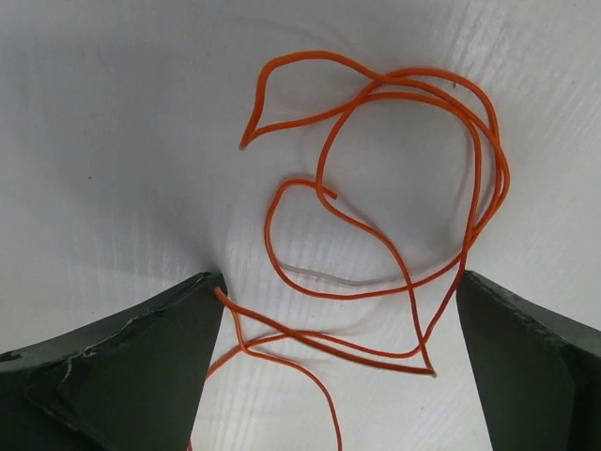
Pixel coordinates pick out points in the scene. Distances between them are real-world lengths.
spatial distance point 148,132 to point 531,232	5.1 inches
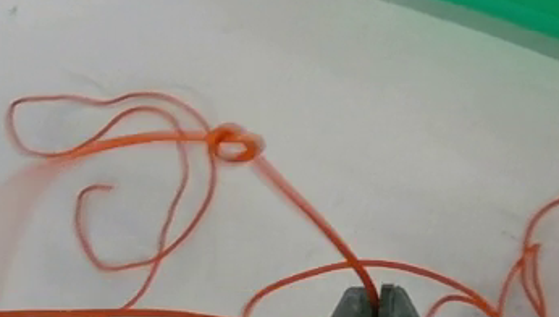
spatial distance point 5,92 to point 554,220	11.5 inches
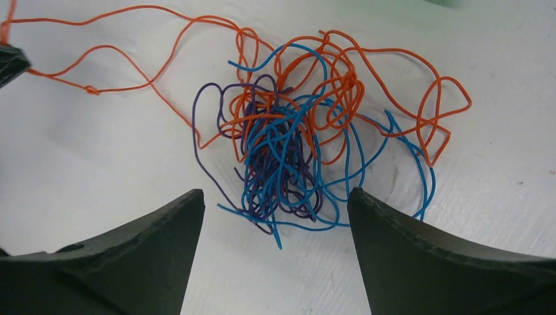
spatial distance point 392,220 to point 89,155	10.7 inches
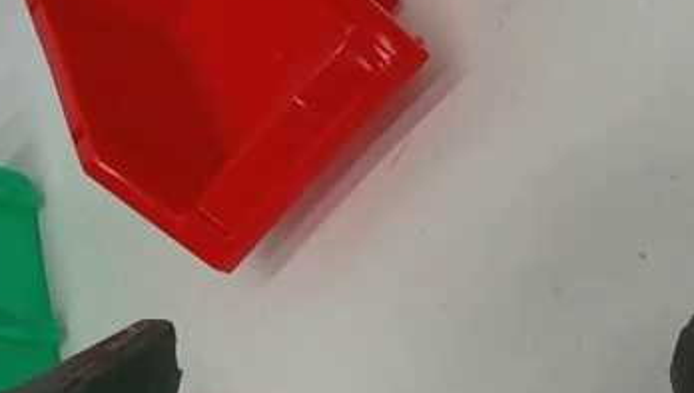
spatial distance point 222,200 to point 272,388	3.2 inches
